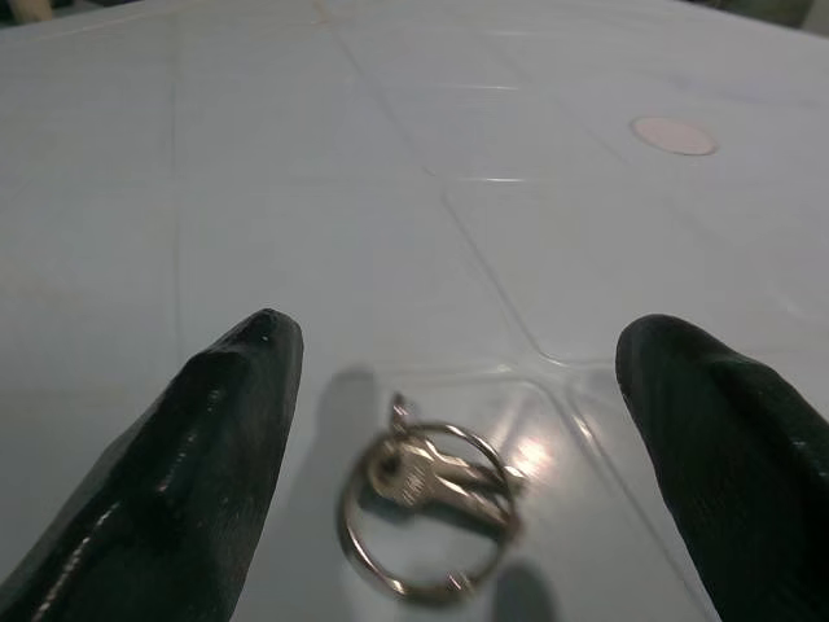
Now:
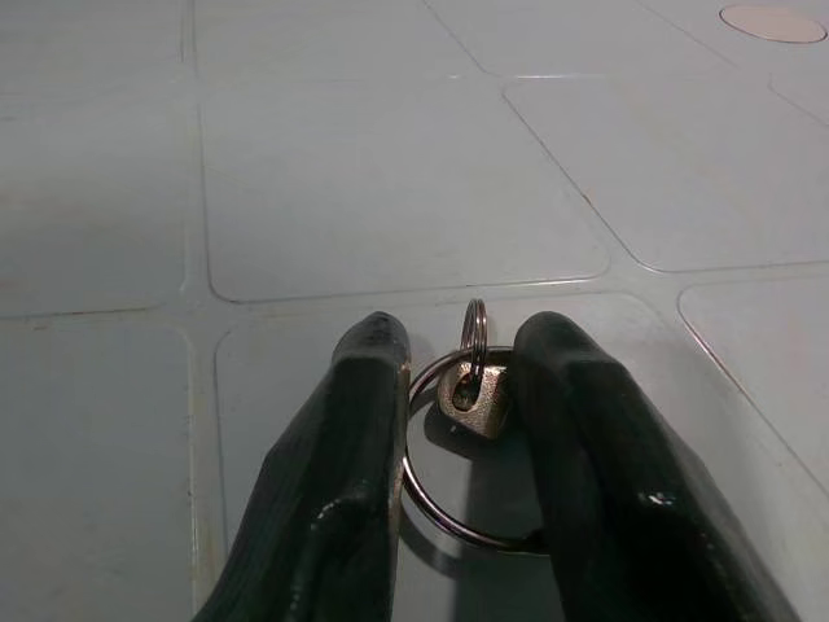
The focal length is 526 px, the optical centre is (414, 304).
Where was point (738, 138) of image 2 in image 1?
[635, 242]
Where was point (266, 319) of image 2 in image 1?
hidden
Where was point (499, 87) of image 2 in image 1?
[439, 190]
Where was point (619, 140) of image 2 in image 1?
[536, 242]
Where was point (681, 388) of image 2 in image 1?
[563, 463]
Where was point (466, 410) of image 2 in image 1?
[385, 482]
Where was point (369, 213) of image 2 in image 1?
[320, 306]
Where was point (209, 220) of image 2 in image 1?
[182, 310]
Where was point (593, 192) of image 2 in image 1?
[510, 290]
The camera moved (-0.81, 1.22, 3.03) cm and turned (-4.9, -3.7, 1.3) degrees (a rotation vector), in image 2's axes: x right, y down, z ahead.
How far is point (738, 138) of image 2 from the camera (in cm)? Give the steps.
In image 1: (635, 242)
Lens distortion: small
Corrected for the turn = (635, 242) rotated by (4.9, 3.7, -1.3) degrees = (678, 188)
Disparity in x = 678 − 738 = -60 px
Pixels from centre = 678 − 414 = 264 px
Depth = (focal length × move right − pixels from centre × move ahead) ÷ disparity = (526 × (-0.81) − 264 × 3.03) ÷ (-60) = (-426.06 − 799.92) ÷ (-60) = -1225.98 ÷ (-60) = 20.4 cm
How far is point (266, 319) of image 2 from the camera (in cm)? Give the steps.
In image 1: hidden, so can't triangulate
Depth by eye ≈ 12.6 cm
